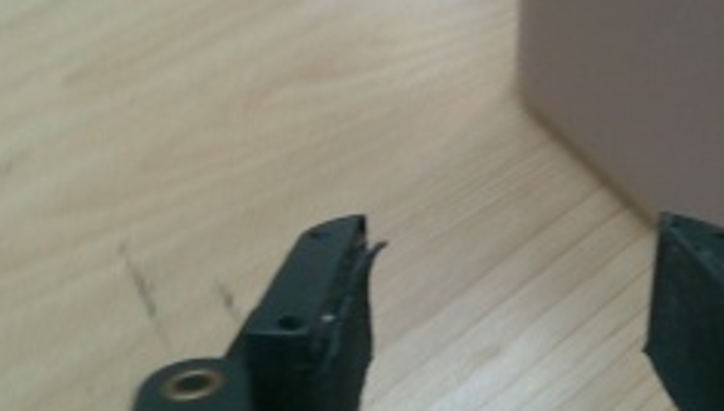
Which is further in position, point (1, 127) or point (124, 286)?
point (1, 127)

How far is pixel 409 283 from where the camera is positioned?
0.666 feet

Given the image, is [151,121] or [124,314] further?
[151,121]

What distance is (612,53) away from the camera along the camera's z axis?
180mm

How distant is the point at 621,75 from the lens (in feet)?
0.592

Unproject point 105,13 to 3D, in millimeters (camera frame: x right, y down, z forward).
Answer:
(-101, -77, 284)

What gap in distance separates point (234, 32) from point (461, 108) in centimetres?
9.7

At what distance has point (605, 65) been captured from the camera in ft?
0.603

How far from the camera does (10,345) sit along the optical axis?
211 millimetres

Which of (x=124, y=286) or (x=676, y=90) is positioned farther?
(x=124, y=286)

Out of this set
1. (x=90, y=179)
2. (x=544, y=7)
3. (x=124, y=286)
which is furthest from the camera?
(x=90, y=179)

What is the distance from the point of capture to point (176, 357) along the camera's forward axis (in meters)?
0.201

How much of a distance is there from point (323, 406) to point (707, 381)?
0.049 m

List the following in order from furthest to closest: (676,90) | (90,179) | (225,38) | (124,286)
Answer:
1. (225,38)
2. (90,179)
3. (124,286)
4. (676,90)

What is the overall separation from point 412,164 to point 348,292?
142 millimetres

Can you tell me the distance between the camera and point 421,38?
0.256m

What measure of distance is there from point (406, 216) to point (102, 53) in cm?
14.1

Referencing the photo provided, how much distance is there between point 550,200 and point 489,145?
30 mm

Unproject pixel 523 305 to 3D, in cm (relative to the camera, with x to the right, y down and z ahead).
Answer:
(4.8, 3.0, 19.4)

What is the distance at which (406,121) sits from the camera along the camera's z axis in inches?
9.28

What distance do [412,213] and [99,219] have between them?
0.339 feet

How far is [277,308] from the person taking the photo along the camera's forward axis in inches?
3.14

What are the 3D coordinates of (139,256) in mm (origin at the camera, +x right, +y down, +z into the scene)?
(-70, 16, 222)
